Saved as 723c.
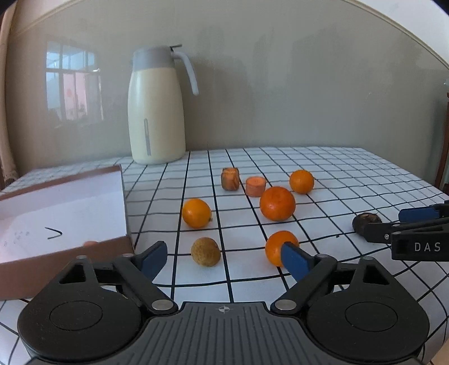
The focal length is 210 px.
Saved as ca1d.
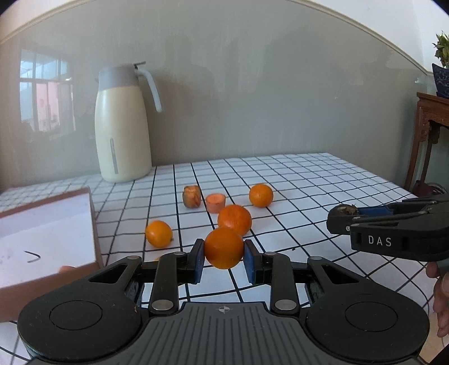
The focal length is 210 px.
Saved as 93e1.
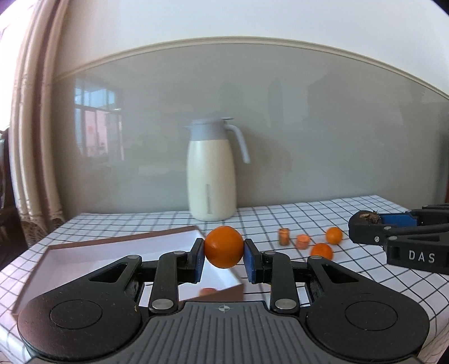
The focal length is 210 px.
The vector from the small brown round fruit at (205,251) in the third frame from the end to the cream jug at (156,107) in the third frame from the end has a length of 34.5 centimeters.
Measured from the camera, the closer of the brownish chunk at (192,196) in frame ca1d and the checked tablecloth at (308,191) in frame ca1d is the brownish chunk.
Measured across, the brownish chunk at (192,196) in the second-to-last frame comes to 3.0 centimeters.
